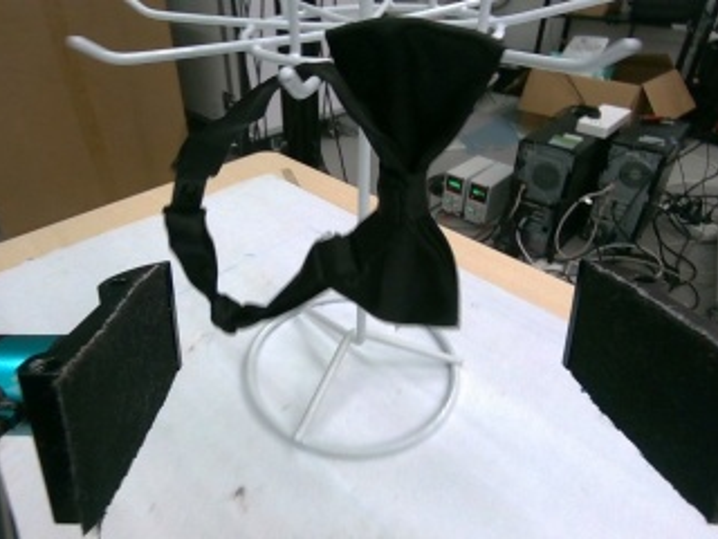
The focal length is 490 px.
From the viewpoint of this photo, the surface at (568, 414) is 0.29 m away.
The depth at the surface at (532, 108) is 2.44 m.
Of the surface at (658, 160) and the surface at (28, 304), the one with the larger depth is the surface at (658, 160).
